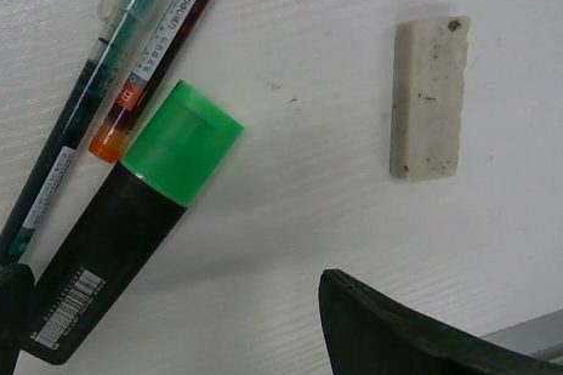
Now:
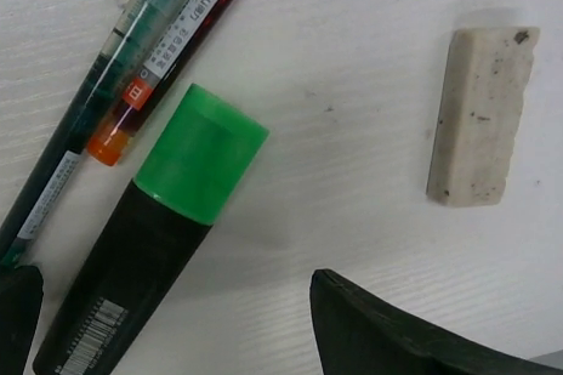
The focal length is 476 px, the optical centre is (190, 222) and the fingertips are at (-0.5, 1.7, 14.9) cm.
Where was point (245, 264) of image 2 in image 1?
[226, 245]
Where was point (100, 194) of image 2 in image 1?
[94, 185]
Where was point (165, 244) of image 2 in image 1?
[145, 219]
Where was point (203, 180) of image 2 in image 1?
[183, 165]
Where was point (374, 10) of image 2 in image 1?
[325, 11]
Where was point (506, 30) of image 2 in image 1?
[440, 20]
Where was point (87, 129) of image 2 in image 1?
[81, 125]
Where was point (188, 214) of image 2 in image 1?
[168, 194]
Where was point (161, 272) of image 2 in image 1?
[140, 245]
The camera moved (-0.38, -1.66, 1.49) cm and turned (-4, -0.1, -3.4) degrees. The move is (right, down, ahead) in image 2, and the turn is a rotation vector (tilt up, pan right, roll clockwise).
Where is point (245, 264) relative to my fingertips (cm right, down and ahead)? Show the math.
Match in image 1: (226, 245)
Lens distortion: small
With the camera's turn undone = (226, 245) rotated by (4, 0.1, 3.4) degrees = (226, 214)
Parallax in y = 214 − 264 = -50 px
Pixels from centre = 214 − 222 = -8 px
Depth = (focal length × move down − pixels from centre × move ahead) ÷ parallax = (476 × (-1.66) − (-8) × 1.49) ÷ (-50) = (-790.16 − (-11.92)) ÷ (-50) = -778.24 ÷ (-50) = 15.6 cm
Right of the camera = (x − centre x) × depth ÷ focal length = (245 − 190) × 15.6 ÷ 476 = 1.8 cm
Down from the camera = (y − centre y) × depth ÷ focal length = (264 − 222) × 15.6 ÷ 476 = 1.4 cm
Offset = (right, down, depth) − fingertips = (1.8, 1.4, 15.6) − (-0.5, 1.7, 14.9) = (2.3, -0.3, 0.7) cm
Between the fingers? maybe
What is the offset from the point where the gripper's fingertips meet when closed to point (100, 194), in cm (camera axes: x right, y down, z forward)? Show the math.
Match in image 1: (94, 185)
Lens distortion: small
With the camera's turn undone = (94, 185) rotated by (4, 0.1, 3.4) degrees = (97, 146)
Parallax in y = 146 − 194 = -48 px
Pixels from centre = 146 − 222 = -76 px
Depth = (focal length × move down − pixels from centre × move ahead) ÷ parallax = (476 × (-1.66) − (-76) × 1.49) ÷ (-48) = (-790.16 − (-113.24)) ÷ (-48) = -676.92 ÷ (-48) = 14.1 cm
Right of the camera = (x − centre x) × depth ÷ focal length = (100 − 190) × 14.1 ÷ 476 = -2.7 cm
Down from the camera = (y − centre y) × depth ÷ focal length = (194 − 222) × 14.1 ÷ 476 = -0.8 cm
Offset = (right, down, depth) − fingertips = (-2.7, -0.8, 14.1) − (-0.5, 1.7, 14.9) = (-2.2, -2.5, -0.8) cm
Between the fingers? no
